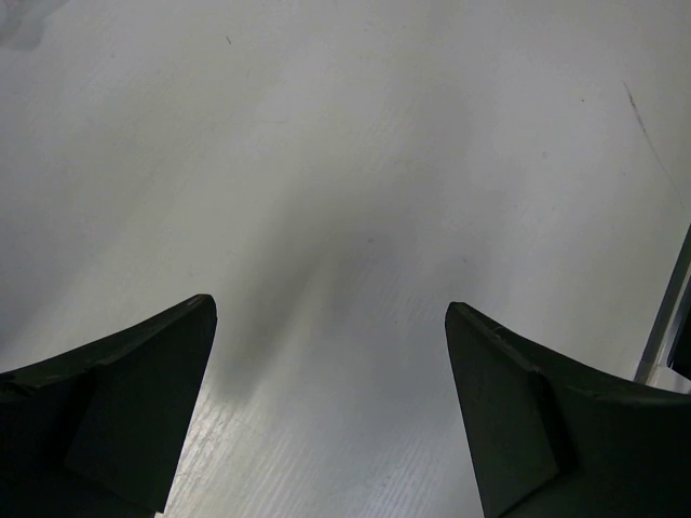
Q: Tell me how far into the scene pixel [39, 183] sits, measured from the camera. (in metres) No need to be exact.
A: approx. 0.24 metres
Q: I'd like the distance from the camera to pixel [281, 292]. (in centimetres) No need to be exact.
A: approx. 25 centimetres
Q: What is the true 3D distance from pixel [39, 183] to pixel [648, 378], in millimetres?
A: approx. 393 millimetres
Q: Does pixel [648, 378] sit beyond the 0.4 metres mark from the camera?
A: no
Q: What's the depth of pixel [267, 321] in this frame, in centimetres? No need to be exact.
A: approx. 25 centimetres
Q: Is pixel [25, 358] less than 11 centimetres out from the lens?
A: no
